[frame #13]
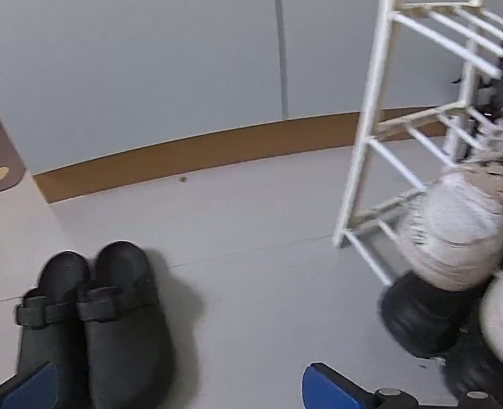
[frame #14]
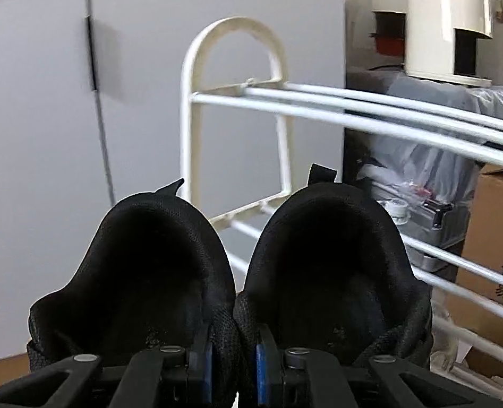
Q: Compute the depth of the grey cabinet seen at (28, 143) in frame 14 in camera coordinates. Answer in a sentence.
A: I'd say 55.0cm.
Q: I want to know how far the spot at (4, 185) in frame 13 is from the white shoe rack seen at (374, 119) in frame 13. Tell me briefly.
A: Estimated: 81.7cm.
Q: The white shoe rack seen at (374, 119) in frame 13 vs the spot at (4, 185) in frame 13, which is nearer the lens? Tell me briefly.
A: the white shoe rack seen at (374, 119) in frame 13
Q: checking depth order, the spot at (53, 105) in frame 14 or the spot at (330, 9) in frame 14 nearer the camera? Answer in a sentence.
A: I'd say the spot at (53, 105) in frame 14.
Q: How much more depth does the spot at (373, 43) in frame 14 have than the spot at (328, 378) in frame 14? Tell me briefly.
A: Looks like 107.8cm.
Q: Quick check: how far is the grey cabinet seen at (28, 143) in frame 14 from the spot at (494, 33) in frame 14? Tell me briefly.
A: Estimated: 118.3cm.
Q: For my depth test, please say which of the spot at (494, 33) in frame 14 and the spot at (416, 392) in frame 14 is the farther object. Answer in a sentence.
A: The spot at (494, 33) in frame 14 is the farther one.
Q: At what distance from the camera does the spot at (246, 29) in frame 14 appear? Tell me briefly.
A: Somewhere near 45.8cm.
